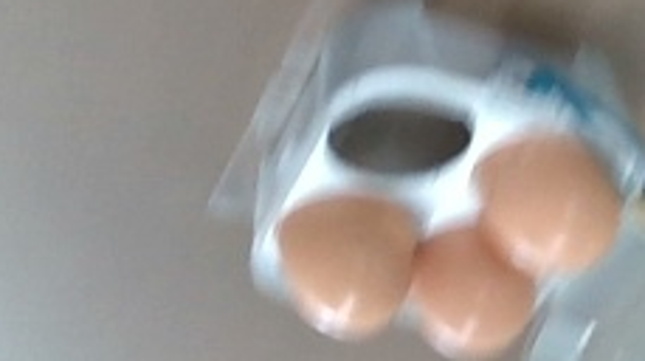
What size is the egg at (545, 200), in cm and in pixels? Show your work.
Real size: about 4.0 cm
Edge pixels: (516, 141), (580, 270)
Apparent size = sqrt((580 - 516)^2 + (270 - 141)^2) = 144 px
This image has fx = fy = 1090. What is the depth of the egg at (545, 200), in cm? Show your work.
Distance = focal length * real size / apparent size = 1090 * 4.0 / 144 = 30.3 cm
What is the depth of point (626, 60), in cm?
32.8
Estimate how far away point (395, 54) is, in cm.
29.6
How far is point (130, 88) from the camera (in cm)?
33.8
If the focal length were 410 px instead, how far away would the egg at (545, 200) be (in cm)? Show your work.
Distance = focal length * real size / apparent size = 410 * 4.0 / 144 = 11.4 cm
